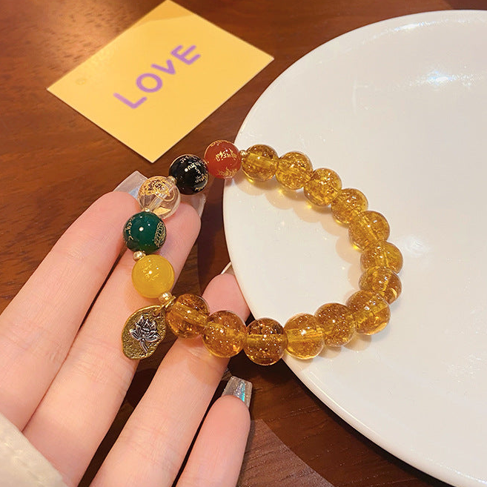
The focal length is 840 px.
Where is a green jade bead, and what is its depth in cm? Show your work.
Pixel: (144, 232)
Opposite edges: (123, 237), (165, 227)
Span in pixels = √((165 - 123)² + (237 - 227)²) = 43 px
True span ≈ 1.0 cm
Depth = focal length × true span / span in pixels = 840 × 1.0 / 43 = 19.5 cm
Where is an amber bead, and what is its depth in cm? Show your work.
Pixel: (224, 333)
Opposite edges: (224, 310), (224, 356)
Span in pixels = 356 - 310 = 46 px
True span ≈ 1.0 cm
Depth = focal length × true span / span in pixels = 840 × 1.0 / 46 = 18.3 cm
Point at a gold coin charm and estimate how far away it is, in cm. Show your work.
Pixel: (143, 332)
Opposite edges: (129, 357), (158, 305)
Span in pixels = √((158 - 129)² + (357 - 305)²) = 60 px
True span ≈ 1.4 cm
Depth = focal length × true span / span in pixels = 840 × 1.4 / 60 = 19.6 cm
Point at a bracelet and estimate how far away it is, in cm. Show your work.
Pixel: (262, 329)
Opposite edges: (135, 258), (399, 267)
Span in pixels = √((399 - 135)² + (267 - 258)²) = 264 px
True span ≈ 6.2 cm
Depth = focal length × true span / span in pixels = 840 × 6.2 / 264 = 19.7 cm
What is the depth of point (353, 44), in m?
0.23
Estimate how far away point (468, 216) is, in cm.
20.4
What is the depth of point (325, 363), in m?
0.18
